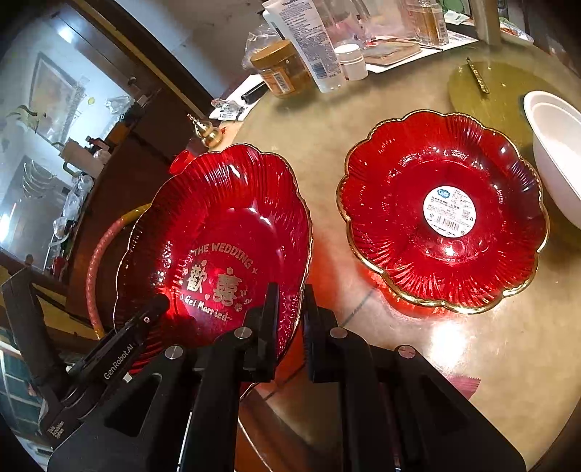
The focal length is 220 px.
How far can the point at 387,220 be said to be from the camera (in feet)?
0.481

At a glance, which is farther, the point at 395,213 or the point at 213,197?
the point at 213,197

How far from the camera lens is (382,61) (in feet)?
0.746

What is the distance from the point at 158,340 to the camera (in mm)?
162

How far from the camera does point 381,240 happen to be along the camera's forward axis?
13.6 cm

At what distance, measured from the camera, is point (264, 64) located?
0.240 m

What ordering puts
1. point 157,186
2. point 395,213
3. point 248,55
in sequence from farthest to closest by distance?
point 157,186 > point 248,55 > point 395,213

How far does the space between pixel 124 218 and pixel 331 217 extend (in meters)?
0.924

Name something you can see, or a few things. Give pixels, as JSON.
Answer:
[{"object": "turntable", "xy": [472, 363]}, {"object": "white bowl", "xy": [559, 153]}]

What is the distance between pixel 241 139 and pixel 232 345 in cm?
34.6

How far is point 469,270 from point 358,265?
0.310 feet

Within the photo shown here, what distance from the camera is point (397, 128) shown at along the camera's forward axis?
15.3 cm

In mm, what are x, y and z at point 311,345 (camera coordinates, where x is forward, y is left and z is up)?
(75, -9, -40)

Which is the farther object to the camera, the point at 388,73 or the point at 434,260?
the point at 388,73

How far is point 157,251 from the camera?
20.2cm

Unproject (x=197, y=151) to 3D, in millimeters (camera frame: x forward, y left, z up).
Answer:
(408, 184, 174)

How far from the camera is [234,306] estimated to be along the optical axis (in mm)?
160
